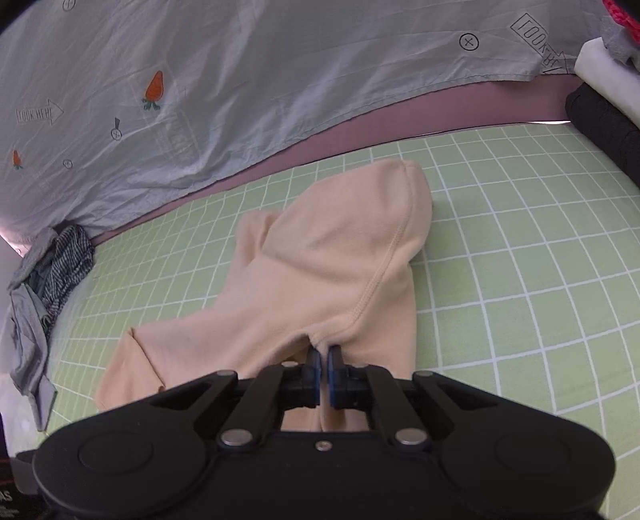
Check whether the distance from the camera to point column 539, row 92 is below 0.15 m.
[a] Yes [b] No
=> [b] No
the camera and point column 478, row 126 more than 0.7 m apart?
[a] No [b] Yes
=> [a] No
Judging from the image, how far is point column 539, row 92 from point column 306, row 277?
[a] 0.420 m [b] 0.292 m [c] 0.203 m
=> [a] 0.420 m
From the camera's point of view, is point column 458, row 149 or point column 479, row 315 farther away?
[a] point column 479, row 315 [b] point column 458, row 149
=> [b] point column 458, row 149
Check whether the distance from the camera to point column 306, row 277 exceeds 0.14 m.
[a] No [b] Yes
=> [b] Yes
distance camera point column 466, row 54
[a] 0.280 m [b] 0.145 m [c] 1.044 m [d] 0.540 m
=> [a] 0.280 m
What distance is point column 407, row 124 from the camera at?
[a] 1.465 m [b] 2.954 m [c] 0.360 m [d] 0.727 m
=> [c] 0.360 m
how far apart point column 466, row 54 and point column 407, row 124
[a] 0.534 m [b] 0.140 m [c] 0.273 m
=> [b] 0.140 m
